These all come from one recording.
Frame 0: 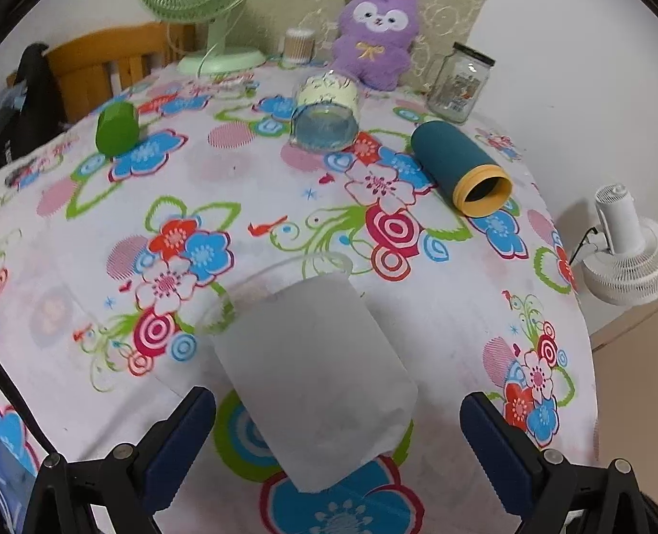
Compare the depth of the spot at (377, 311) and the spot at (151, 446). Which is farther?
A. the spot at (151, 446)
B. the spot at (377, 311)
B. the spot at (377, 311)

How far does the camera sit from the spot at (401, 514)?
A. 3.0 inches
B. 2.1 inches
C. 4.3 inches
C. 4.3 inches

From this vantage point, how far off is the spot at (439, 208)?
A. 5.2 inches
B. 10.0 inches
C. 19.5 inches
B. 10.0 inches

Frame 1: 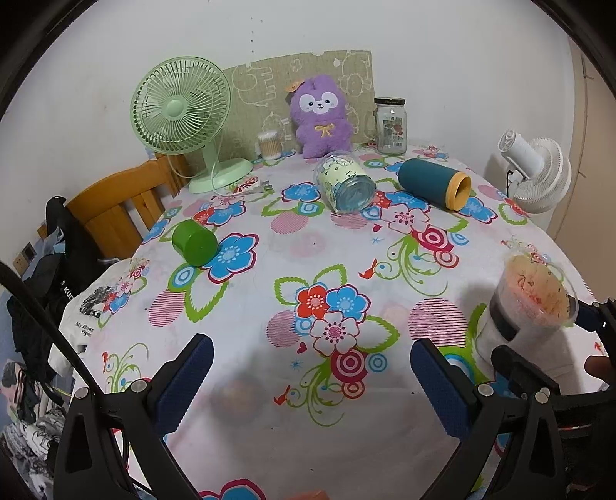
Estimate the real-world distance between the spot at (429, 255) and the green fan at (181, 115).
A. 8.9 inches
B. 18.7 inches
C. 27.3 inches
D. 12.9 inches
B. 18.7 inches

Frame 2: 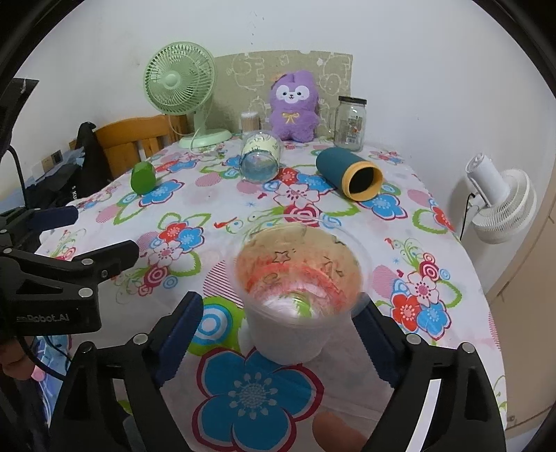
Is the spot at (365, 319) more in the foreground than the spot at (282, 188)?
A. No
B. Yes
B. Yes

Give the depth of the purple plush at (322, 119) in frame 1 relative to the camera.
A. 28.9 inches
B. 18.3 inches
B. 18.3 inches

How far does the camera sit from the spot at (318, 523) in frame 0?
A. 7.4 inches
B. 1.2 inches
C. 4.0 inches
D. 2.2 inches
C. 4.0 inches

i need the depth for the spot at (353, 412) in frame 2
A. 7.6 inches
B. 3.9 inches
B. 3.9 inches

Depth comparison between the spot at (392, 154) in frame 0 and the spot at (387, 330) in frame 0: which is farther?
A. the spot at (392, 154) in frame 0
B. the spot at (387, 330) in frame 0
A. the spot at (392, 154) in frame 0

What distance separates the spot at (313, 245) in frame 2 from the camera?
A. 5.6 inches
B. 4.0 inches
A. 5.6 inches

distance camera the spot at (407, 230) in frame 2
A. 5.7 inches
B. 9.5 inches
B. 9.5 inches

